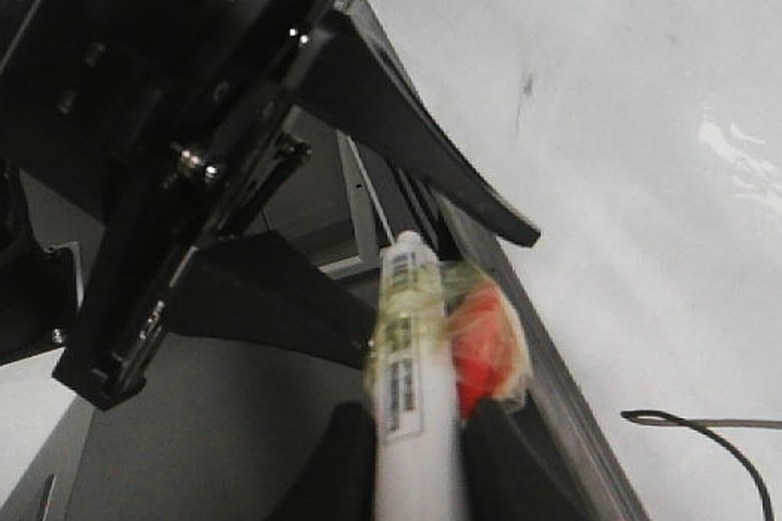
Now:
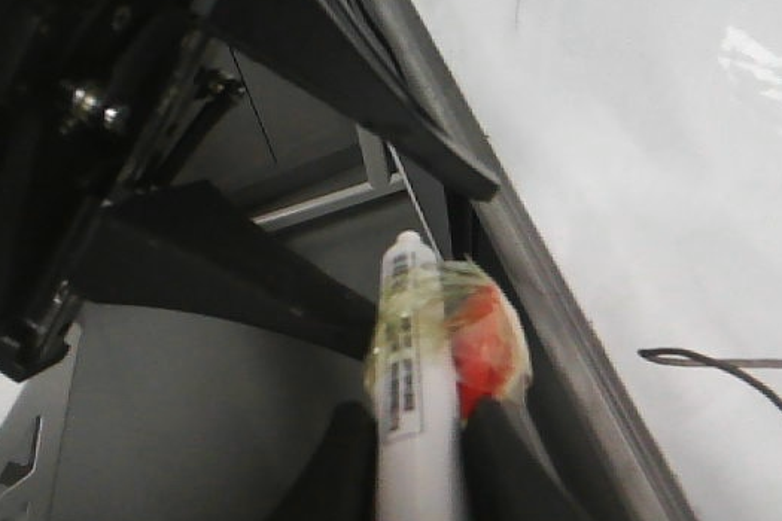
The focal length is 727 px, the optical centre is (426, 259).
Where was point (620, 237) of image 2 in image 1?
[605, 313]
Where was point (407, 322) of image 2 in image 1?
moved
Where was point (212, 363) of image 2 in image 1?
[195, 435]
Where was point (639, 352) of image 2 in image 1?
[622, 413]
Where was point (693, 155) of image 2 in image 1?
[666, 245]
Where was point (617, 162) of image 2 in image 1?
[602, 249]
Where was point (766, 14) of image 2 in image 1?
[724, 133]
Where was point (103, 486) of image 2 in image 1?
out of view
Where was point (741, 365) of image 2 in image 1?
[708, 424]
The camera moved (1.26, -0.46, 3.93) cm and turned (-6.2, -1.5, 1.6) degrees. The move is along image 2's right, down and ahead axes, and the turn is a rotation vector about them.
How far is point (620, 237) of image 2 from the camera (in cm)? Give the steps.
Same point in image 1: (605, 313)
Lens distortion: small
Corrected for the turn = (605, 313) rotated by (6.2, 1.5, -1.6) degrees = (625, 229)
Disparity in y = 229 - 237 = -8 px, too small to triangulate
Estimated depth: about 25.7 cm
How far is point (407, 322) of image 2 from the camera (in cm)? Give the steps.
Same point in image 1: it moved, so can't triangulate
Estimated depth: about 12.6 cm
